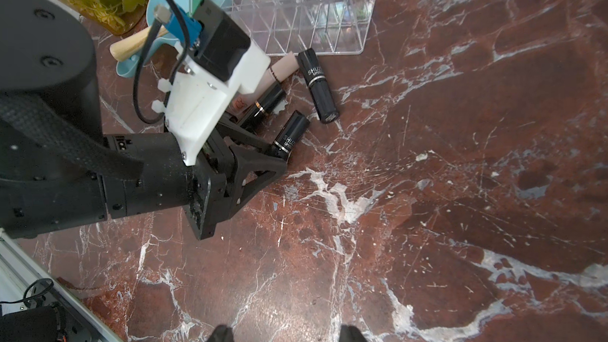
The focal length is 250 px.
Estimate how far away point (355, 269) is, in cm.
23.1
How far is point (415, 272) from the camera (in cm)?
21.0
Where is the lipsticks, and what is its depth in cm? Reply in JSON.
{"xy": [317, 85], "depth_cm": 25.1}
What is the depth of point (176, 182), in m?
0.18
